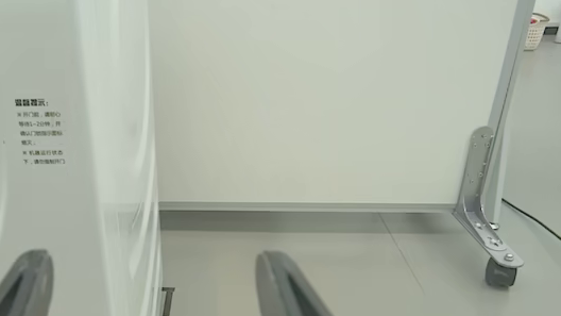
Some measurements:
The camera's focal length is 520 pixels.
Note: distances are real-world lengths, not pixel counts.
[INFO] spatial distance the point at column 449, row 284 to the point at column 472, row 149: 24.2 centimeters
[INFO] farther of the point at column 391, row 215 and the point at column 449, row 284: the point at column 391, row 215
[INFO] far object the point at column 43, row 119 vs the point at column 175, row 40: the point at column 175, row 40
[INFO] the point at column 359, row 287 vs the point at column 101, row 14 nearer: the point at column 101, row 14
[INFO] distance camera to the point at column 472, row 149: 104.3 centimeters
